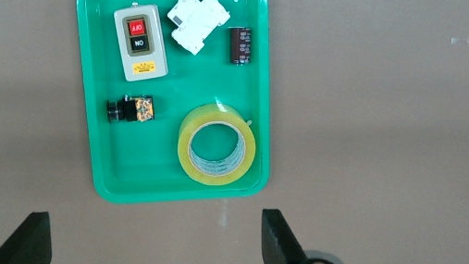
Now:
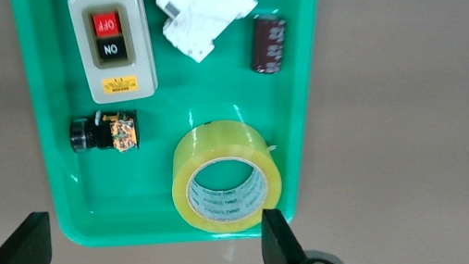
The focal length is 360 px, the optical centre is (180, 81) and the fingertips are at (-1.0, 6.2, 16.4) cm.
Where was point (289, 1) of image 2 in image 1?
[251, 18]
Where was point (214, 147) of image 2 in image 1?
[206, 114]
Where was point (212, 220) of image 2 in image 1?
[207, 174]
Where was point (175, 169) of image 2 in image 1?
[180, 133]
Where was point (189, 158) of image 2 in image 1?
[189, 123]
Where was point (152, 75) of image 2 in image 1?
[164, 62]
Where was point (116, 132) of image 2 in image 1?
[139, 106]
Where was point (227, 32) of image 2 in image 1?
[213, 38]
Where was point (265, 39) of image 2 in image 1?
[238, 39]
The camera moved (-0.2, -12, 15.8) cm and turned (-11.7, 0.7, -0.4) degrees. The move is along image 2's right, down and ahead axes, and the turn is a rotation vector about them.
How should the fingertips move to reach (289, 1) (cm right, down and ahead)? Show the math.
Same point in image 1: (251, 18)
Lens distortion: small
Corrected for the turn = (251, 18) rotated by (11.7, -0.7, 0.4) degrees = (251, -61)
Disparity in y = -61 - 1 = -62 px
Pixels from centre = -61 - 81 = -142 px
Depth = (focal length * move down - pixels from centre * move ahead) / disparity = (360 * (-12) - (-142) * 15.8) / (-62) = (-4320 - (-2243.6)) / (-62) = -2076.4 / (-62) = 33.5 cm
Right of the camera = (x - centre x) * depth / focal length = (289 - 180) * 33.5 / 360 = 10.1 cm
Down from the camera = (y - centre y) * depth / focal length = (1 - 81) * 33.5 / 360 = -7.4 cm
Offset = (right, down, depth) - fingertips = (10.1, -7.4, 33.5) - (-1.0, 6.2, 16.4) = (11.1, -13.6, 17.1) cm
Would the fingertips close on that exact spot? no
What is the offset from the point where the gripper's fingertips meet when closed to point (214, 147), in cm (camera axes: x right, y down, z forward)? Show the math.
Same point in image 1: (206, 114)
Lens distortion: small
Corrected for the turn = (206, 114) rotated by (11.7, -0.7, 0.4) degrees = (202, 40)
Disparity in y = 40 - 147 = -107 px
Pixels from centre = 40 - 81 = -41 px
Depth = (focal length * move down - pixels from centre * move ahead) / disparity = (360 * (-12) - (-41) * 15.8) / (-107) = (-4320 - (-647.8)) / (-107) = -3672.2 / (-107) = 34.3 cm
Right of the camera = (x - centre x) * depth / focal length = (214 - 180) * 34.3 / 360 = 3.2 cm
Down from the camera = (y - centre y) * depth / focal length = (147 - 81) * 34.3 / 360 = 6.3 cm
Offset = (right, down, depth) - fingertips = (3.2, 6.3, 34.3) - (-1.0, 6.2, 16.4) = (4.2, 0.1, 17.9) cm
Would the fingertips close on that exact spot? no
